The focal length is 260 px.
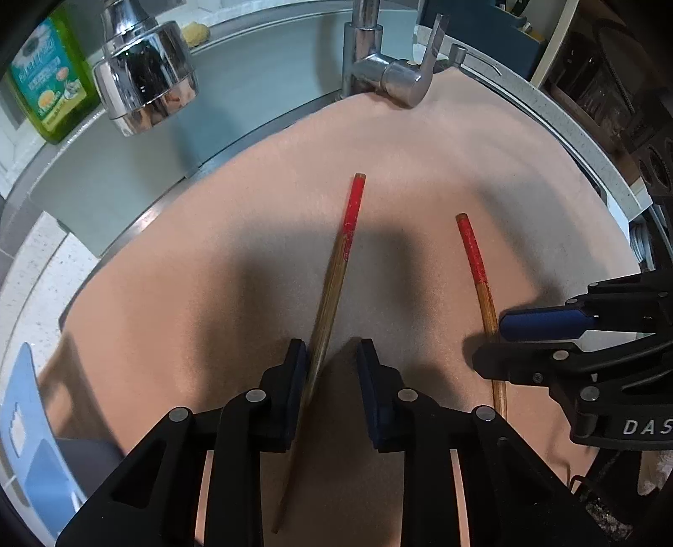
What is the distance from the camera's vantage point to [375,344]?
134 millimetres

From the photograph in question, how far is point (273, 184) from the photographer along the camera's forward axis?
0.536 ft

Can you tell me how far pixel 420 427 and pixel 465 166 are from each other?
7.64 inches

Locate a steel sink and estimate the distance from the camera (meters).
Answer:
(126,177), 0.155 meters

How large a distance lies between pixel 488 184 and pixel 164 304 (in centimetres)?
25.2

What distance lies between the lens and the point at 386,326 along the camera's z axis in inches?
5.40

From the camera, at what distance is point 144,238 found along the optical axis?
0.152 metres

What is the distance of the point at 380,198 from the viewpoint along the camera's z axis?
0.534 ft

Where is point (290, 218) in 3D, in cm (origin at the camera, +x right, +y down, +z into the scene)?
(-2.6, -3.8, 15.7)

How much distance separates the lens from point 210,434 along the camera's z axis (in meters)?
0.066

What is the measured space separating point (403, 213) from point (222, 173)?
0.130 metres

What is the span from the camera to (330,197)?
0.162 meters

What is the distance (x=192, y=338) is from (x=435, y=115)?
269 mm

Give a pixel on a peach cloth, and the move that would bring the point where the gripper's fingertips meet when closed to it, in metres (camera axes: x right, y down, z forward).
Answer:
(253, 261), offset (-0.046, -0.046, 0.018)

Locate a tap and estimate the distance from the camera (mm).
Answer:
(387, 72), 172 mm

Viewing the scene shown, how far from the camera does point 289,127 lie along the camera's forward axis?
0.589 ft

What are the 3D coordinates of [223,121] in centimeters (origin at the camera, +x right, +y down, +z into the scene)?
(-10.0, -14.6, 19.2)

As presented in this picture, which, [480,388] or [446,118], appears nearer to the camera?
[480,388]

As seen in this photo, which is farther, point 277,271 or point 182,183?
point 182,183

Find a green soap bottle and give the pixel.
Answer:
[46, 84]

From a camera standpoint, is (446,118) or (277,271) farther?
(446,118)
